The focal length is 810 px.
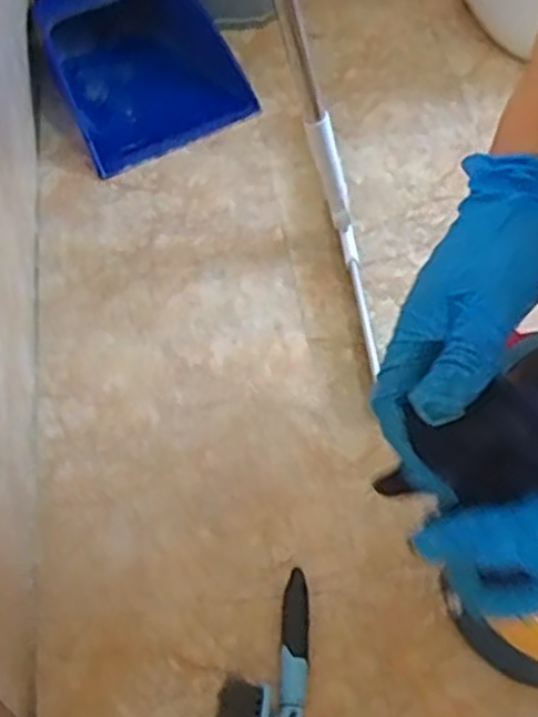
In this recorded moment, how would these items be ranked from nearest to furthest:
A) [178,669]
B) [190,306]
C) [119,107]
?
[178,669] < [190,306] < [119,107]

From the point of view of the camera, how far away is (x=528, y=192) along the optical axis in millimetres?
348

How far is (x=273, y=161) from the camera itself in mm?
1044

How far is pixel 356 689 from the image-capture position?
0.691 m

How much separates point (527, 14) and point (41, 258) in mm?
784

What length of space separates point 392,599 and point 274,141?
61.6cm

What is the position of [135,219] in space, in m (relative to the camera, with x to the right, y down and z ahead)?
(-0.162, -0.169, 0.974)

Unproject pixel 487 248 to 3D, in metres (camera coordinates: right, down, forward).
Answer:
(0.093, -0.047, 0.351)

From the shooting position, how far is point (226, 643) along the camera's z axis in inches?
28.06

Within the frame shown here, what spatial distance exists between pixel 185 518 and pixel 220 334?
22.0 cm

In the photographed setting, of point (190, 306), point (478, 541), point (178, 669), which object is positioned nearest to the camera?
point (478, 541)

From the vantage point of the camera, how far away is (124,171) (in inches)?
39.90

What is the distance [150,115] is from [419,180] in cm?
36.3

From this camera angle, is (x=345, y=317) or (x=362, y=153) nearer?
(x=345, y=317)

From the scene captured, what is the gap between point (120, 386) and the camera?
33.01 inches

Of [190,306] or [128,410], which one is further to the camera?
[190,306]

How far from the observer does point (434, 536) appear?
380 millimetres

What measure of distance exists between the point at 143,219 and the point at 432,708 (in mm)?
619

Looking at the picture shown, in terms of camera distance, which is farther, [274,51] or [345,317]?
[274,51]

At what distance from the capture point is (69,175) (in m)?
0.994

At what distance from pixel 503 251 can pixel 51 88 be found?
2.800ft

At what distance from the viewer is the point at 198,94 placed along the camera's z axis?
1.099 m

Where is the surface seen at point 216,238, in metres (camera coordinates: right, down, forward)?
(-0.062, -0.143, 0.958)
